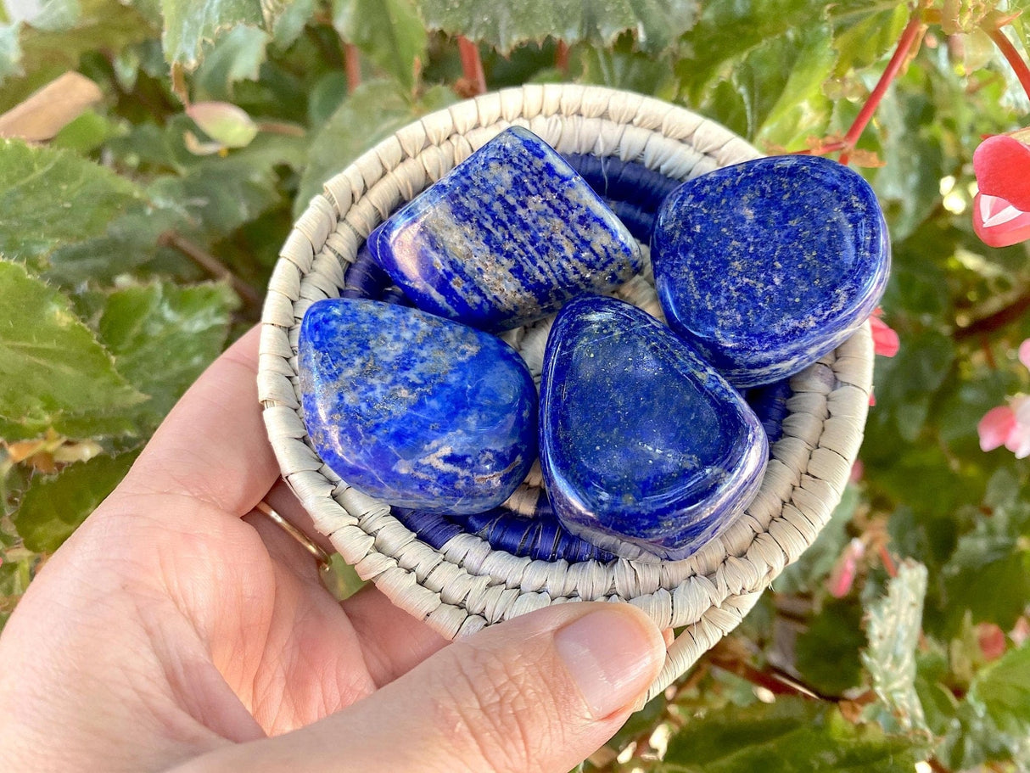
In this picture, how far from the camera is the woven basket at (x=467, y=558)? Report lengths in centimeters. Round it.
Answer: 16
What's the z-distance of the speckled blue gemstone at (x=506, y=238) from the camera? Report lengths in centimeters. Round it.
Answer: 17
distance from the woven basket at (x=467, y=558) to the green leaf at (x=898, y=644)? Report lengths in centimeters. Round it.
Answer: 10
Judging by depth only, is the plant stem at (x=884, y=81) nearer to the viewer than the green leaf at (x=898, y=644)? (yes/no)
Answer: Yes.
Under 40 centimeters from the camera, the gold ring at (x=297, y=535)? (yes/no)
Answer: Yes.
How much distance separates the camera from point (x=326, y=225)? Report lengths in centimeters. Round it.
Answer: 17
